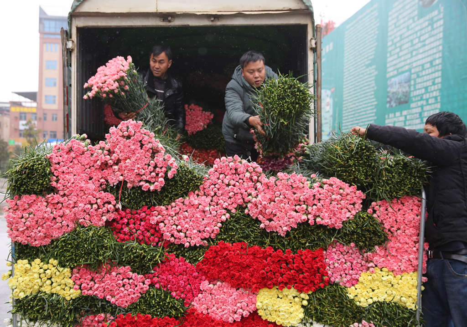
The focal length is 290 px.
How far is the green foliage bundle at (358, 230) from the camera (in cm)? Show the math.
Endpoints: (339, 242), (375, 217)
Real size: about 29.8 cm
Size in pixels = sqrt((375 - 339)^2 + (242 - 217)^2) = 44 px
Distance from the camera = focal length * real size / size in pixels = 290 * 29.8 / 44 = 196.4 cm
